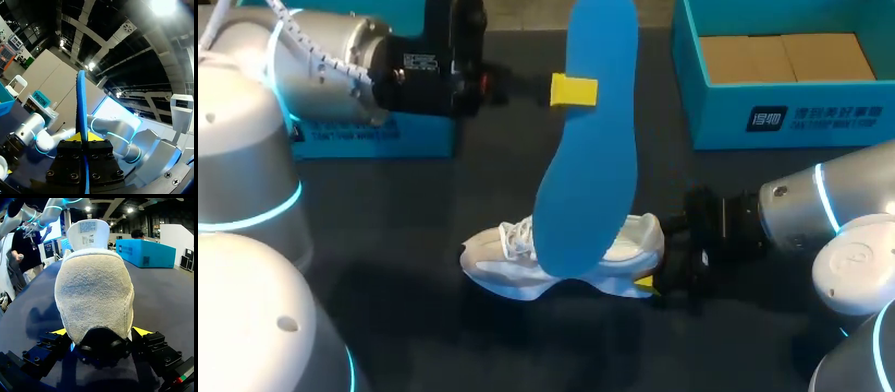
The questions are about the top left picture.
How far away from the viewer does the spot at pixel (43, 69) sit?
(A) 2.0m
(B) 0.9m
(A)
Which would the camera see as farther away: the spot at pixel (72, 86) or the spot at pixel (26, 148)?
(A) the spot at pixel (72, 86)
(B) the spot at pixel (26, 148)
(A)
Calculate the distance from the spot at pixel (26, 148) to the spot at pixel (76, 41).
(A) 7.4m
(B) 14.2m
(A)
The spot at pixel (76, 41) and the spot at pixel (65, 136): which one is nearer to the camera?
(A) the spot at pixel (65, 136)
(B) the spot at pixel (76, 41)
(A)
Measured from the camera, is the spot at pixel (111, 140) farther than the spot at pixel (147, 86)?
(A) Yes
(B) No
(B)
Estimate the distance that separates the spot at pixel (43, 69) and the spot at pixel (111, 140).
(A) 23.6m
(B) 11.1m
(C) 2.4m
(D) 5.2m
(C)
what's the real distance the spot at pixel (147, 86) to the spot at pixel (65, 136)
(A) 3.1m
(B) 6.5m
(B)
